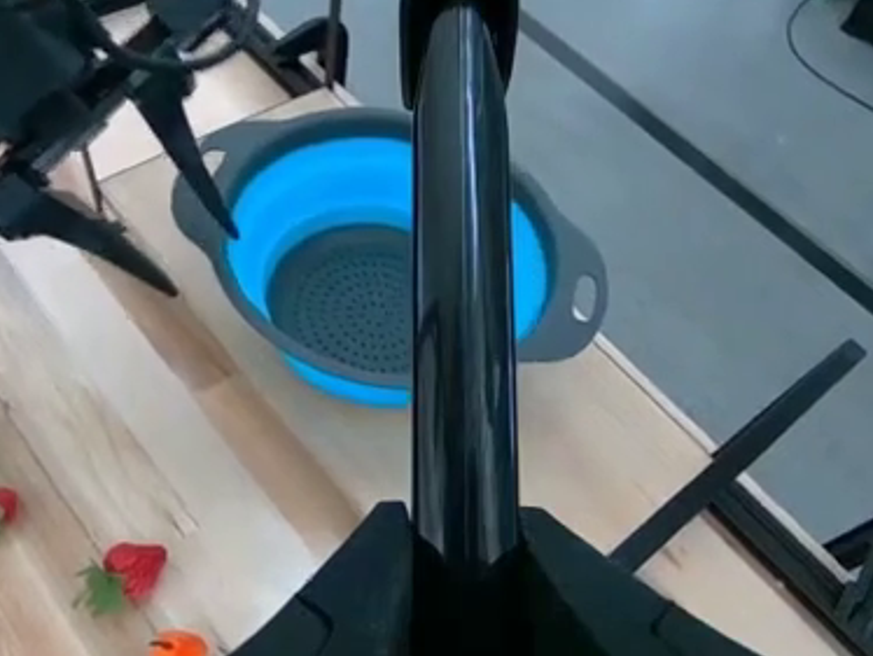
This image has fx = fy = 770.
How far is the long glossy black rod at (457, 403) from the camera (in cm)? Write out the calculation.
Actual span ≈ 1.3 cm
Opposite edges: (413, 404), (515, 403)
Apparent span = √((515 − 413)² + (404 − 403)²) = 102 px
Distance = focal length × actual span / apparent span = 770 × 1.3 / 102 = 9.8 cm
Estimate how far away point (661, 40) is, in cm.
221.4
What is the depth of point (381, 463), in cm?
46.0
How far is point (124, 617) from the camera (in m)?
0.426
